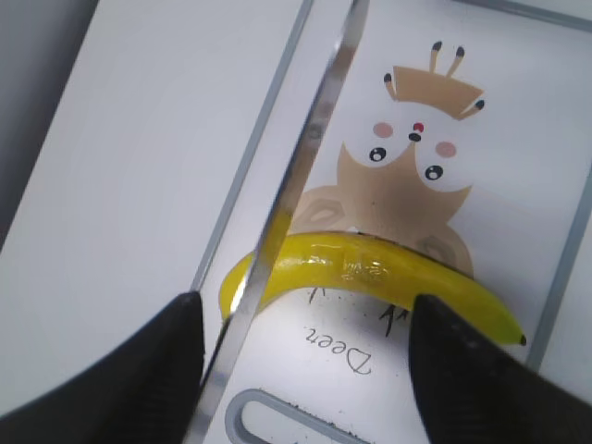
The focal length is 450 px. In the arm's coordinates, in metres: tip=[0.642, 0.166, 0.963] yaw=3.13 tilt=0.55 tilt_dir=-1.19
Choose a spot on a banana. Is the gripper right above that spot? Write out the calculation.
Banana: pixel (369, 273)
Where the gripper would land: (366, 299)
Error right in the picture ≈ 0.005 m
Error up in the picture ≈ 0.017 m
Picture right, in the arm's axes = (cos(yaw), sin(yaw)) = (cos(3.13), sin(3.13)) = (-1.000, 0.012)
Picture up, in the arm's axes = (-sin(yaw), cos(yaw)) = (-0.012, -1.000)
Move = error right × picture right + error up × picture up = 0.005 × (-1.000, 0.012) + 0.017 × (-0.012, -1.000) = (-0.005, -0.017) m
New position = tip + move = (0.642, 0.166) + (-0.005, -0.017) = (0.637, 0.149) m
Distance to move = √((-0.005)² + (-0.017)²) = 0.018 m
Lined up (within 0.02 m)? 0.018 < 0.02, so yes
